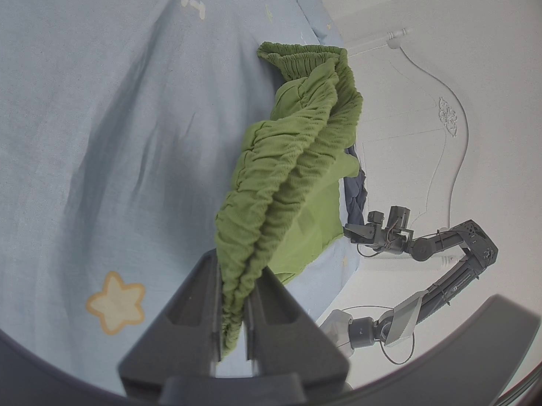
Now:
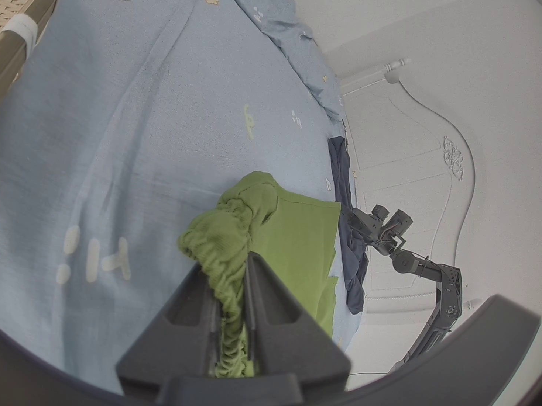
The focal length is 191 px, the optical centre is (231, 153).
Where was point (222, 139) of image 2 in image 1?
[253, 7]
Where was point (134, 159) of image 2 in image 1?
out of view
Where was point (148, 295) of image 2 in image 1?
[212, 41]
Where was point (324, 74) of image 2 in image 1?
[328, 23]
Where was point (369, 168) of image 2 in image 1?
[368, 121]
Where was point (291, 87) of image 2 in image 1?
[299, 19]
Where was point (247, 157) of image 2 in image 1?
[268, 28]
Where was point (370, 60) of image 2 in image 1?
[374, 28]
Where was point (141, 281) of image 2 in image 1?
[209, 31]
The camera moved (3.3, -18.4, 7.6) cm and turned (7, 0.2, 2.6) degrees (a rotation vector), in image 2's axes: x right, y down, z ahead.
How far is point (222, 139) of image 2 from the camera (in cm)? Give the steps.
In image 1: (253, 7)
Lens distortion: too large to triangulate
Depth by eye ≈ 21.0 cm
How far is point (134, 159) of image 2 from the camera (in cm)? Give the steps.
In image 1: out of view, so can't triangulate
Depth by eye ≈ 12.9 cm
